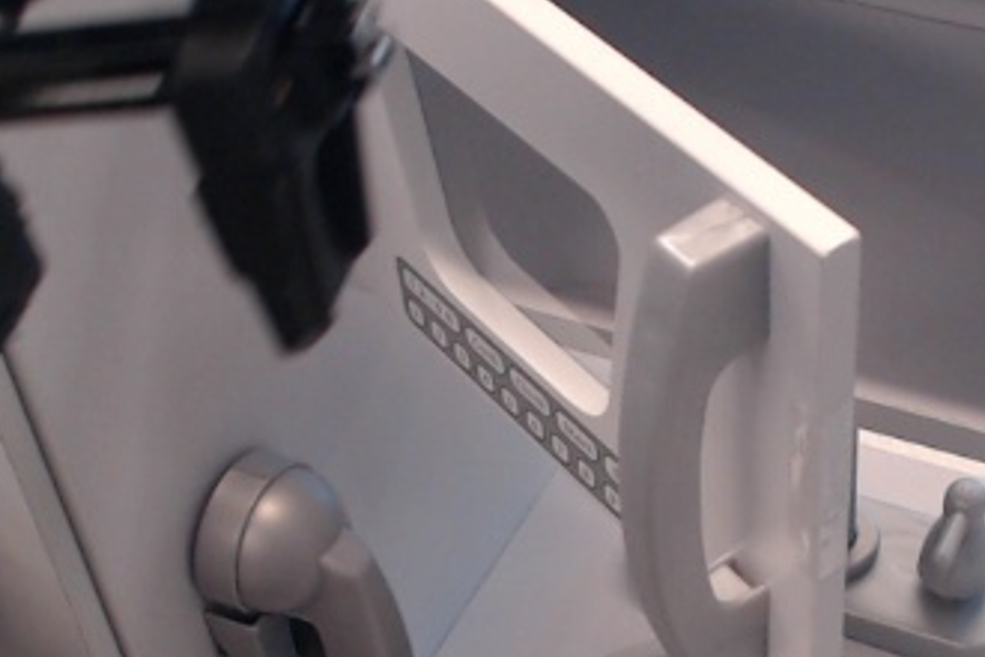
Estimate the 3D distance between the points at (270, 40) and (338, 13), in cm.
1.0
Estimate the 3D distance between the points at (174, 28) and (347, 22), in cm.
2.6
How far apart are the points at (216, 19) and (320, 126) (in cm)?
2.1
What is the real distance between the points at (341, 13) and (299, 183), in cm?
2.4
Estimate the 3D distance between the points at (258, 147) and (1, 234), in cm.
7.1
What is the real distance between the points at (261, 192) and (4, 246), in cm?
6.6
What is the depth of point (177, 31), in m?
0.25
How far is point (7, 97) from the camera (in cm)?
25.6
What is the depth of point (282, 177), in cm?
24.7
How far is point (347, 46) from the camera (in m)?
0.24
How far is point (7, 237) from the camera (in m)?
0.29
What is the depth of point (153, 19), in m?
0.25
